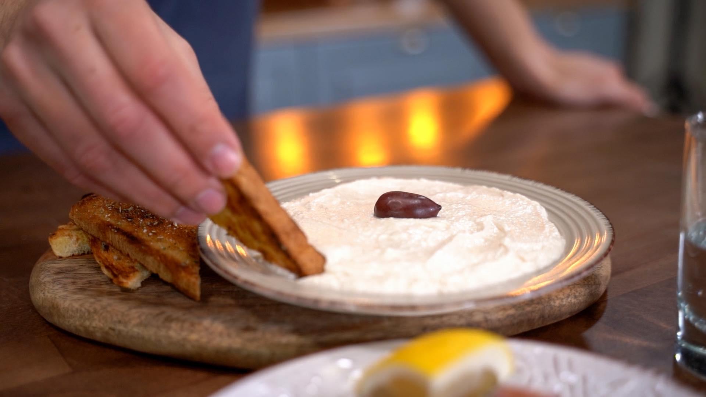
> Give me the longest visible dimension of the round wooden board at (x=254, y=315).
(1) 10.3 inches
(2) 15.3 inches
(1)
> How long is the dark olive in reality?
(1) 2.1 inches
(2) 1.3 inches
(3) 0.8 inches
(2)
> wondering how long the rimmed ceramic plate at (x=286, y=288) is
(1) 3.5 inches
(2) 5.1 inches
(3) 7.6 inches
(3)
